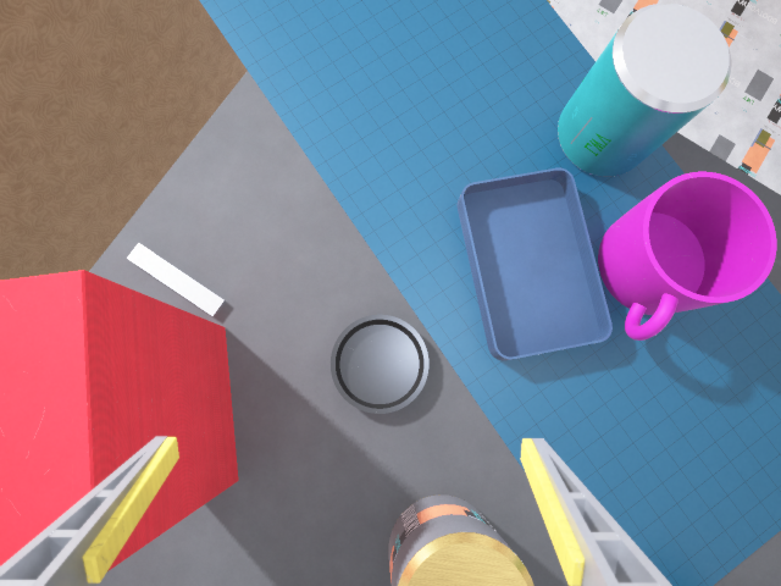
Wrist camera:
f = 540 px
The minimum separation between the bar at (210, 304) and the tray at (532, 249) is 186 mm.
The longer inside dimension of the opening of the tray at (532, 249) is 130 mm.
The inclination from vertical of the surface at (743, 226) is 1 deg.
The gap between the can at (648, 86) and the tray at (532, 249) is 17 mm.
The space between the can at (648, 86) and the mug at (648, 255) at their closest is 29 mm.
